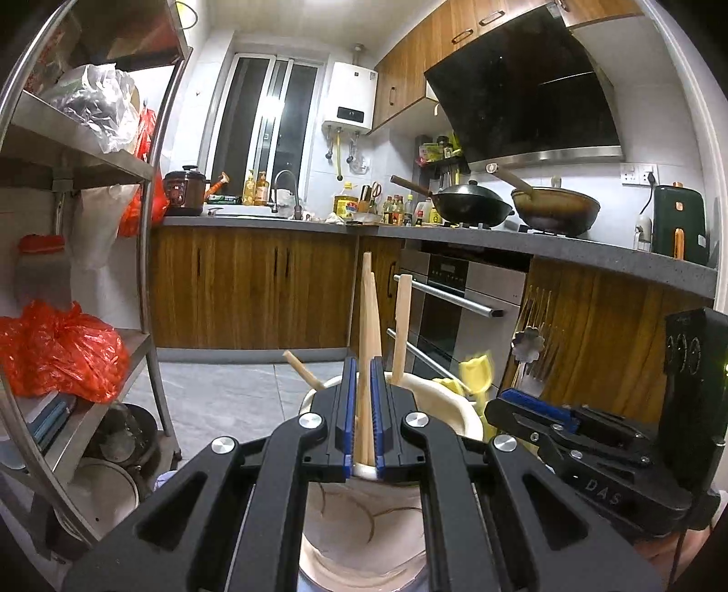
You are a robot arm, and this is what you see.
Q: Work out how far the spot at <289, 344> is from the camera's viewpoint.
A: It's about 1493 millimeters away.
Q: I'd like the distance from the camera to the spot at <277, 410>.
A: 1100 millimeters or so.
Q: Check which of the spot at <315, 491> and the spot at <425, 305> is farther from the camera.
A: The spot at <425, 305> sits farther back.
